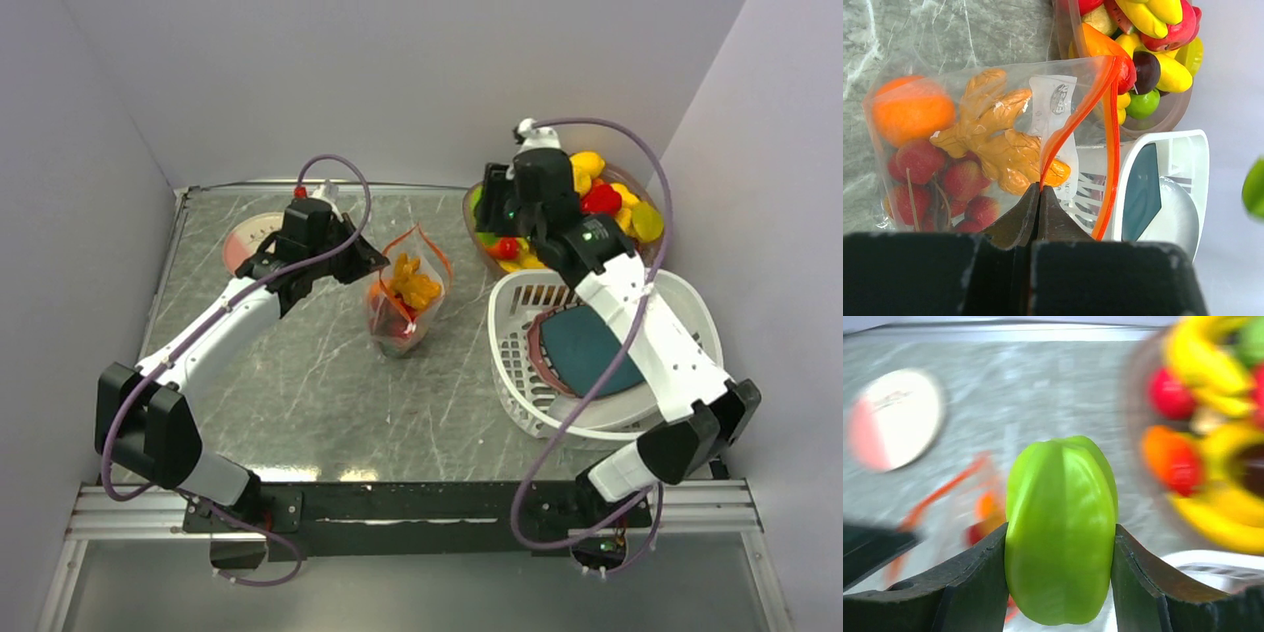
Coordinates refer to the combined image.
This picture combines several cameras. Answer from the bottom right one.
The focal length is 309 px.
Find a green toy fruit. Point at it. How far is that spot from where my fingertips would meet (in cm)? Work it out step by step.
Where the fingertips would meet: pixel (1061, 530), depth ≈ 14.9 cm
Green toy fruit: pixel (1060, 525), depth ≈ 12.7 cm
Ahead = object depth - fingertip depth = 12.7 - 14.9 = -2.2 cm
Right of the fingertips ≈ 0.0 cm
Down from the fingertips ≈ -0.5 cm
Distance = √(ahead² + right² + down²) = √((-2.2)² + 0.0² + (-0.5)²) = 2.3 cm
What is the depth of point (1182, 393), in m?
0.395
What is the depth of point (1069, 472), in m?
0.123
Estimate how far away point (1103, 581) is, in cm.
13.6
